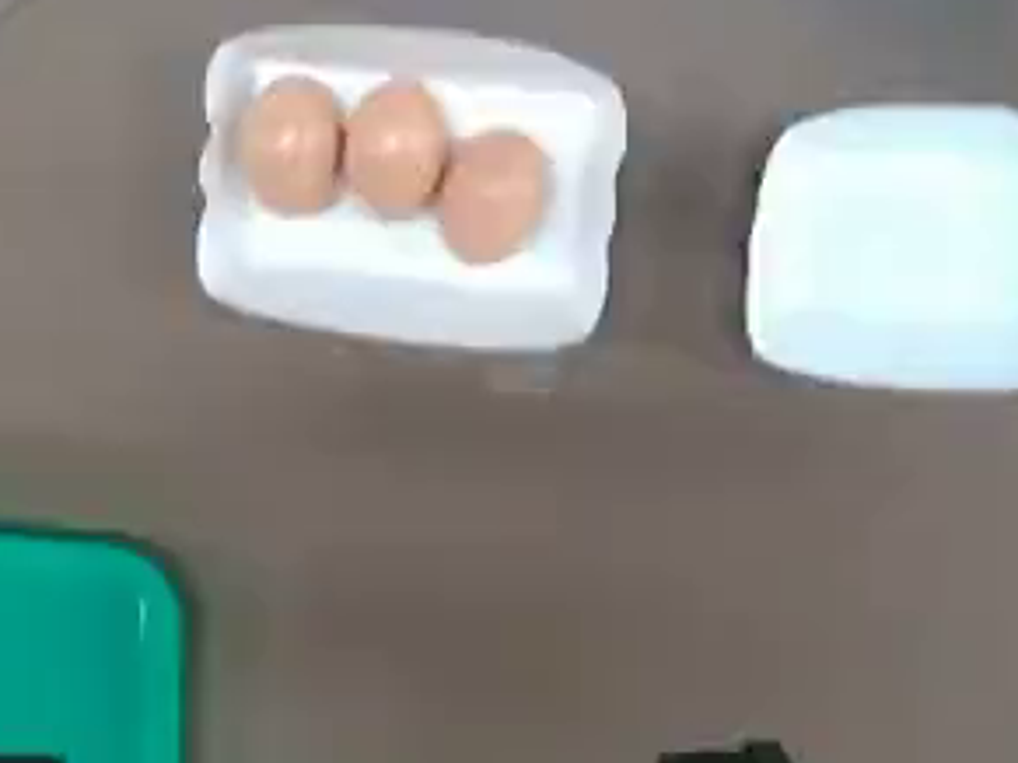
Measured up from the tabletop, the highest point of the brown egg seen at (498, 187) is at 39 mm.
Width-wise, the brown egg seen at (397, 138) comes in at 40 mm.
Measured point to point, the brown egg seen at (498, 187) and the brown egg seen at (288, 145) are 86 mm apart.
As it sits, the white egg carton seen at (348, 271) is 27 mm tall.
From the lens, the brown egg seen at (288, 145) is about 542 mm away.
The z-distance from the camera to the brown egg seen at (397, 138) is 542 mm.
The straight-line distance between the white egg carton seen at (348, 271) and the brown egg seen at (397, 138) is 66 mm.
